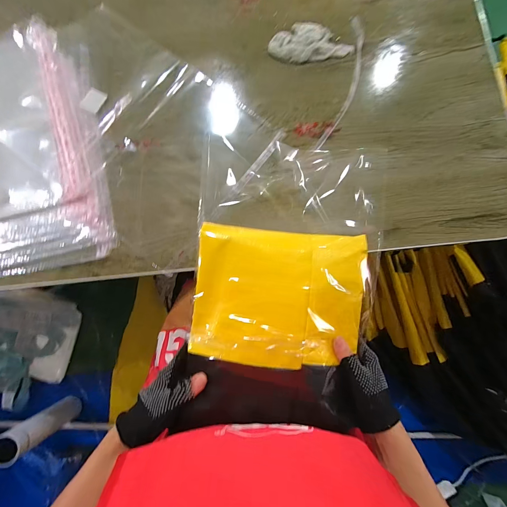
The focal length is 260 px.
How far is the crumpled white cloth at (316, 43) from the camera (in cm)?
45.9
